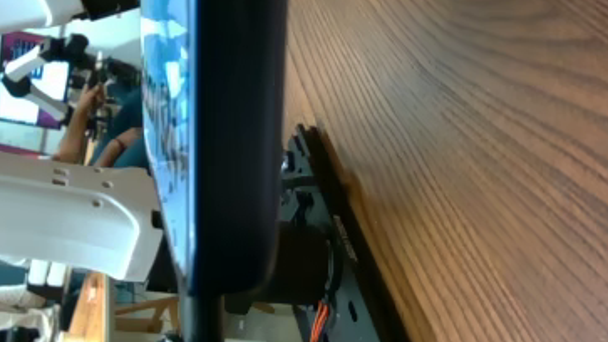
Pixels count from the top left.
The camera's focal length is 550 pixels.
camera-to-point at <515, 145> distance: 32.4 centimetres
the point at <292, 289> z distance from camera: 39.8 centimetres
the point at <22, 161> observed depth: 31.3 centimetres
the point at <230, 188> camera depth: 5.4 centimetres
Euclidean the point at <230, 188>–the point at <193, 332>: 3.5 centimetres
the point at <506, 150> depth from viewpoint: 33.0 centimetres
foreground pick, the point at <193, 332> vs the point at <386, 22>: the point at <193, 332>
